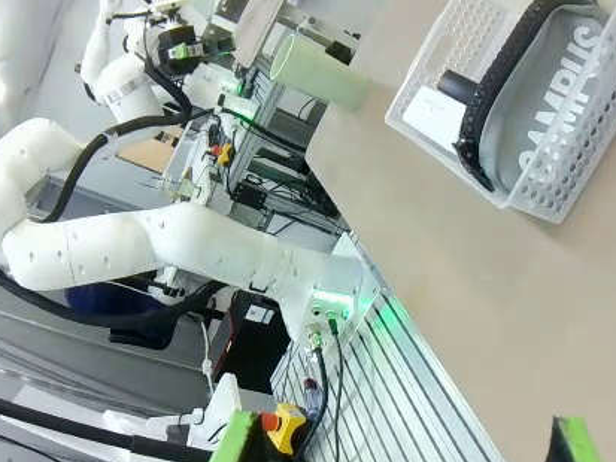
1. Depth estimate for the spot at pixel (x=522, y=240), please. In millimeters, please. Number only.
476
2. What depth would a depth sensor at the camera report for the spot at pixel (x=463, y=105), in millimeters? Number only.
505
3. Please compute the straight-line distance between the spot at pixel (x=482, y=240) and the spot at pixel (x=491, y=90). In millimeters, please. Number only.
174
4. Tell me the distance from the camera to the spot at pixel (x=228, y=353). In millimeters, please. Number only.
2280
